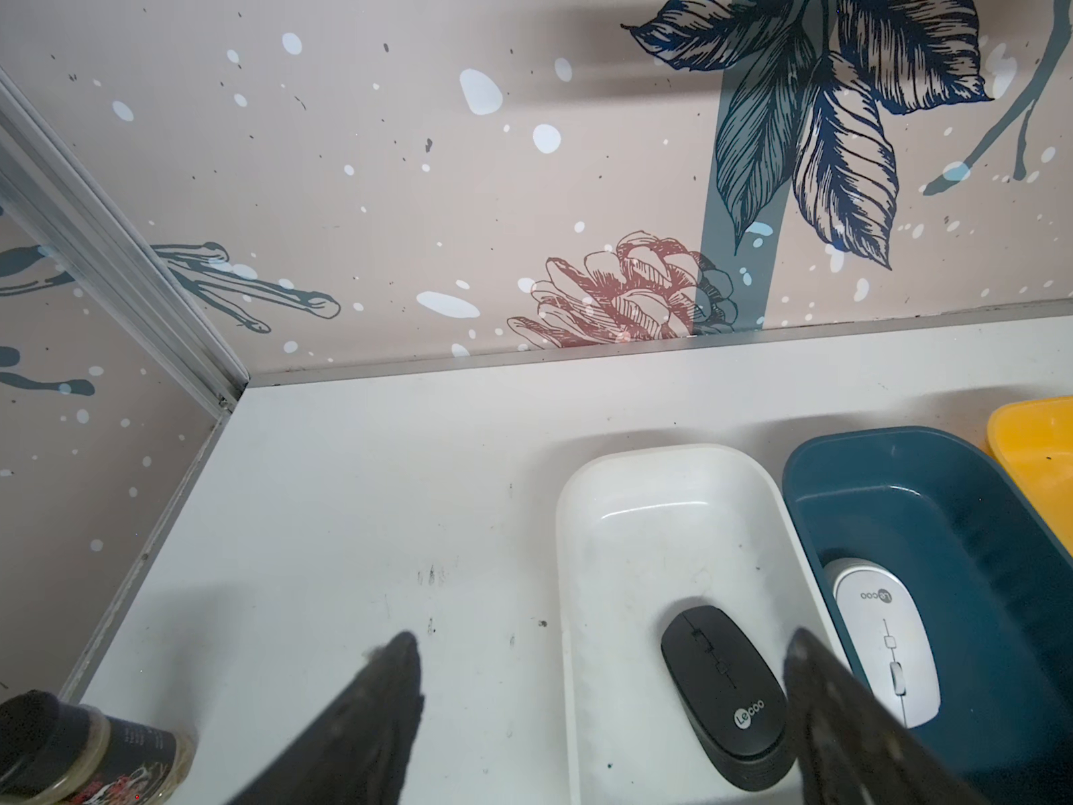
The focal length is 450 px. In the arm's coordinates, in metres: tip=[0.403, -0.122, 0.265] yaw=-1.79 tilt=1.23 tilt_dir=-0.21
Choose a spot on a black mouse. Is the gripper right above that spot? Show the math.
Black mouse: pixel (730, 691)
Spot straight below the gripper: (606, 779)
Offset right in the picture ≈ 0.078 m
Offset up in the picture ≈ 0.038 m
Picture right, in the arm's axes = (cos(yaw), sin(yaw)) = (cos(-1.79), sin(-1.79)) = (-0.217, -0.976)
Picture up, in the arm's axes = (-sin(yaw), cos(yaw)) = (0.976, -0.217)
Move = offset right × picture right + offset up × picture up = 0.078 × (-0.217, -0.976) + 0.038 × (0.976, -0.217) = (0.020, -0.084) m
New position = tip + move = (0.403, -0.122) + (0.020, -0.084) = (0.423, -0.206) m
Distance to move = √(0.020² + (-0.084)²) = 0.086 m
Lined up (within 0.02 m)? 0.086 ≥ 0.02, so no
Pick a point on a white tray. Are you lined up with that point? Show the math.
White tray: pixel (676, 532)
Spot straight below the gripper: (606, 779)
Offset right in the picture ≈ 0.060 m
Offset up in the picture ≈ 0.151 m
Picture right, in the arm's axes = (cos(yaw), sin(yaw)) = (cos(-1.79), sin(-1.79)) = (-0.217, -0.976)
Picture up, in the arm's axes = (-sin(yaw), cos(yaw)) = (0.976, -0.217)
Move = offset right × picture right + offset up × picture up = 0.060 × (-0.217, -0.976) + 0.151 × (0.976, -0.217) = (0.134, -0.091) m
New position = tip + move = (0.403, -0.122) + (0.134, -0.091) = (0.537, -0.213) m
Distance to move = √(0.134² + (-0.091)²) = 0.162 m
Lined up (within 0.02 m)? 0.162 ≥ 0.02, so no
